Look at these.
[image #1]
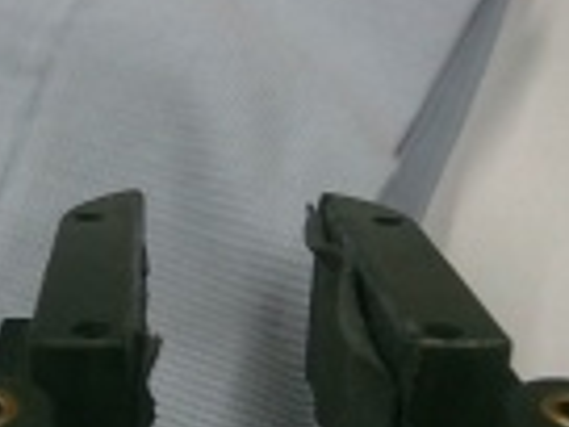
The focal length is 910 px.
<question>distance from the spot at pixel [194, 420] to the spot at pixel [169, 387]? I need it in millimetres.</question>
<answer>About 7 millimeters.</answer>
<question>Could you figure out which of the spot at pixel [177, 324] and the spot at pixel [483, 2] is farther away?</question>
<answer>The spot at pixel [483, 2].</answer>
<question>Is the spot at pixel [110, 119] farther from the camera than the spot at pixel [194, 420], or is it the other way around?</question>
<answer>The spot at pixel [110, 119].</answer>
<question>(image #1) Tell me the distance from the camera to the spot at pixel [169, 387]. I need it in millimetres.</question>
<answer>About 131 millimeters.</answer>
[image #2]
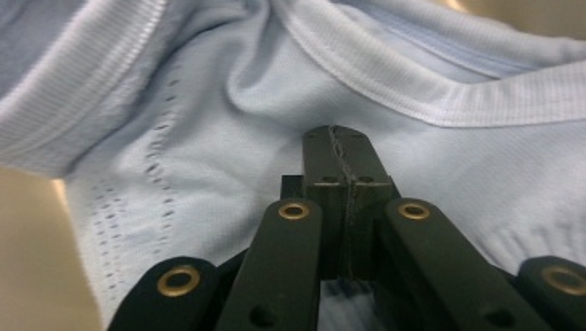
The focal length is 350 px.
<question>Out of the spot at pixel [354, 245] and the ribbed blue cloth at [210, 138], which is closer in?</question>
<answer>The spot at pixel [354, 245].</answer>
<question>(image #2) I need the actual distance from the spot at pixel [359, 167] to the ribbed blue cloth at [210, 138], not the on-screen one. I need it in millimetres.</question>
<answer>About 55 millimeters.</answer>
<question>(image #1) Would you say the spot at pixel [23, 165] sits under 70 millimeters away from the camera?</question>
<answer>No.</answer>
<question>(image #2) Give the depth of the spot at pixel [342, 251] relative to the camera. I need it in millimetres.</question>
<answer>About 86 millimeters.</answer>
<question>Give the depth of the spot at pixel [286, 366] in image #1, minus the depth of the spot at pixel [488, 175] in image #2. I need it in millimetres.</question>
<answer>29 millimeters.</answer>
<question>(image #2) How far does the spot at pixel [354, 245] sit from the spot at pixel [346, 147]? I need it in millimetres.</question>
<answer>About 30 millimeters.</answer>
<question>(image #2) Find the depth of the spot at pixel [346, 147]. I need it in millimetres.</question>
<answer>About 100 millimeters.</answer>
